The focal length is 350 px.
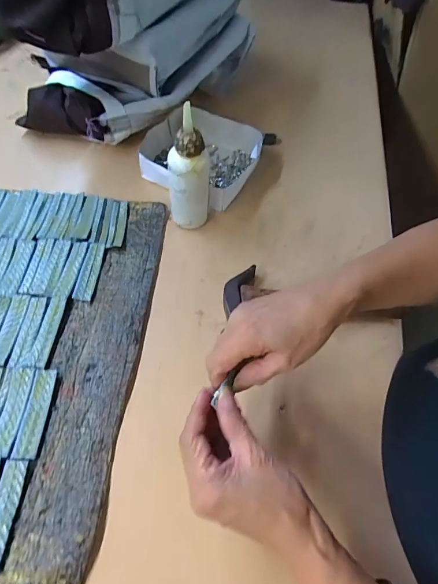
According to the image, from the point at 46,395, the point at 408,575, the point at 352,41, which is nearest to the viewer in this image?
the point at 408,575

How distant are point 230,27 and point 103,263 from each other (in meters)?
0.41

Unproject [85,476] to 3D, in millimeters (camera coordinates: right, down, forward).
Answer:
(-112, 155, 291)

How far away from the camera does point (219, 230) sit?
1.474 ft

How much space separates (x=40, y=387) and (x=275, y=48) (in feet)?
2.65

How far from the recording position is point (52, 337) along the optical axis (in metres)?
0.35

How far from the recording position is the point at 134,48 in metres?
0.43

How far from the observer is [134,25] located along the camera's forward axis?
0.41 metres

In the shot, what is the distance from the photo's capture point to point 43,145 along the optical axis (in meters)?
0.51

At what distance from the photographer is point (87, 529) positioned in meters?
0.27

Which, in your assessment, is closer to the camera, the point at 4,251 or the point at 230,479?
the point at 230,479

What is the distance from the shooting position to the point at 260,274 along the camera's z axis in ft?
1.37

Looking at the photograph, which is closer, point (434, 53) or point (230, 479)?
point (230, 479)

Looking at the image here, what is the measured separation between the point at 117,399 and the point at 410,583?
0.27 m

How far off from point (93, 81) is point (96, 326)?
1.242 ft

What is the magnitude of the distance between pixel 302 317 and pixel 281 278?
0.17m

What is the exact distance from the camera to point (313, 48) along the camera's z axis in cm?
84.7

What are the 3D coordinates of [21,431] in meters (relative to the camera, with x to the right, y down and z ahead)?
(-0.171, 0.121, 0.301)

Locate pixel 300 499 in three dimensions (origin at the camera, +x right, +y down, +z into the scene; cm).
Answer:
(5.1, 13.0, 21.5)

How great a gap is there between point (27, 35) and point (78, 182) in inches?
6.82

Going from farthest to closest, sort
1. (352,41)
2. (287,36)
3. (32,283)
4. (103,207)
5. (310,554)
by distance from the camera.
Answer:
(352,41)
(287,36)
(103,207)
(32,283)
(310,554)

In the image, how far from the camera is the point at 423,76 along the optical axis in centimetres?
90.3
